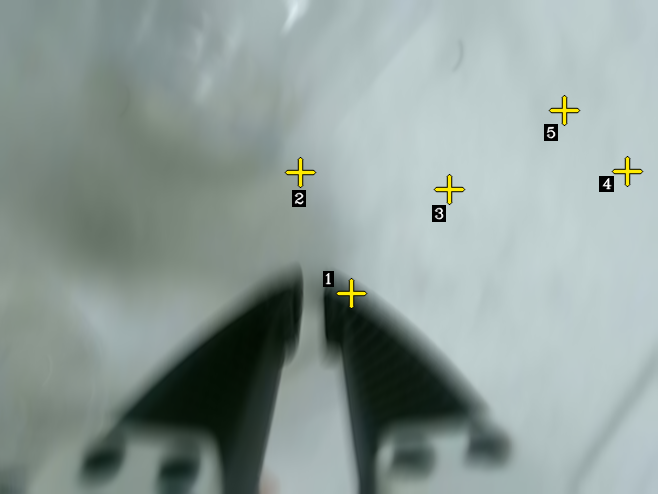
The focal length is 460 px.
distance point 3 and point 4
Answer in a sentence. The distance is about 4.7 cm.
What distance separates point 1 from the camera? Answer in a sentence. I'd say 12.4 cm.
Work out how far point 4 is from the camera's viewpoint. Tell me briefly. Roughly 12.5 cm from the viewpoint.
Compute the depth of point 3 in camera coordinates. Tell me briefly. 12.9 cm.
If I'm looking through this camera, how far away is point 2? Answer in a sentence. That's 12.7 cm.
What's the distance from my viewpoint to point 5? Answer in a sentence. The camera is 11.9 cm from point 5.
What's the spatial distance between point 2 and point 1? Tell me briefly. Straight line: 3.6 cm.
